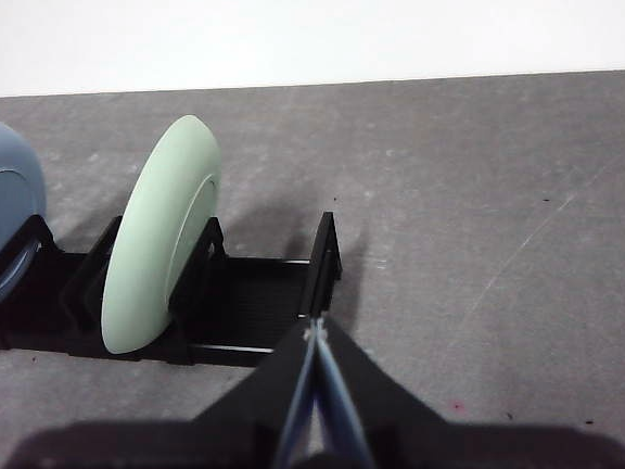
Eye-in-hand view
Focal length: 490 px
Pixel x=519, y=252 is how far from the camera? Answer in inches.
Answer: approximately 18.5in
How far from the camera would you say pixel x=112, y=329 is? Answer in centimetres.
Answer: approximately 34.1cm
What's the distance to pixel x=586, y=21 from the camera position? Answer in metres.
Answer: approximately 0.662m
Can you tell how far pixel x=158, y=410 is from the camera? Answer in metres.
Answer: approximately 0.403m
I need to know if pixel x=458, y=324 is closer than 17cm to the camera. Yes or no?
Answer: no
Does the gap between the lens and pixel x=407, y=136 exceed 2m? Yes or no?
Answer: no
